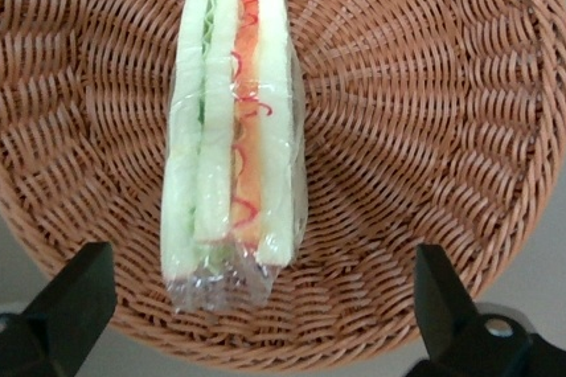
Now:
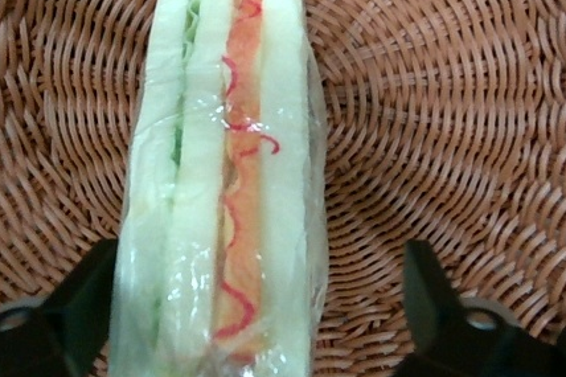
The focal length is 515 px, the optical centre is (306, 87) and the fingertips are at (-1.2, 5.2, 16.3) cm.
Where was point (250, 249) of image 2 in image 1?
[253, 174]
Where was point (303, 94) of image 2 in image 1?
[288, 76]
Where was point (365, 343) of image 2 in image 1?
[339, 283]
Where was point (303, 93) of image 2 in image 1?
[288, 75]
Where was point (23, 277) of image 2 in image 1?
[71, 229]
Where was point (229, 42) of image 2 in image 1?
[236, 42]
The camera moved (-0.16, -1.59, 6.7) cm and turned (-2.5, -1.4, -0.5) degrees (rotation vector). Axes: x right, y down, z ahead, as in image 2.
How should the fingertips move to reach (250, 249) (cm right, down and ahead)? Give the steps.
Same point in image 1: (253, 174)
Lens distortion: small
Without the rotation = (253, 174) rotated by (2.5, 1.4, 0.5) degrees = (265, 150)
Shift in y = 150 - 249 = -99 px
Pixels from centre = 150 - 87 = 63 px
Depth = (focal length * move down - pixels from centre * move ahead) / shift = (515 * (-1.59) - 63 * 6.7) / (-99) = (-818.85 - 422.1) / (-99) = -1240.95 / (-99) = 12.5 cm
Right of the camera = (x - centre x) * depth / focal length = (250 - 306) * 12.5 / 515 = -1.4 cm
Down from the camera = (y - centre y) * depth / focal length = (249 - 87) * 12.5 / 515 = 3.9 cm
From the fingertips = (right, down, depth) - fingertips = (-1.4, 3.9, 12.5) - (-1.2, 5.2, 16.3) = (-0.2, -1.3, -3.8) cm
Between the fingers? no
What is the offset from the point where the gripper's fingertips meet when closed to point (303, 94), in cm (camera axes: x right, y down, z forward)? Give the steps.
Same point in image 1: (288, 76)
Lens distortion: small
Without the rotation = (288, 76) rotated by (2.5, 1.4, 0.5) degrees = (301, 53)
Shift in y = 53 - 94 = -41 px
Pixels from centre = 53 - 87 = -34 px
Depth = (focal length * move down - pixels from centre * move ahead) / shift = (515 * (-1.59) - (-34) * 6.7) / (-41) = (-818.85 - (-227.8)) / (-41) = -591.05 / (-41) = 14.4 cm
Right of the camera = (x - centre x) * depth / focal length = (303 - 306) * 14.4 / 515 = -0.1 cm
Down from the camera = (y - centre y) * depth / focal length = (94 - 87) * 14.4 / 515 = 0.2 cm
From the fingertips = (right, down, depth) - fingertips = (-0.1, 0.2, 14.4) - (-1.2, 5.2, 16.3) = (1.1, -5.0, -1.9) cm
Between the fingers? no
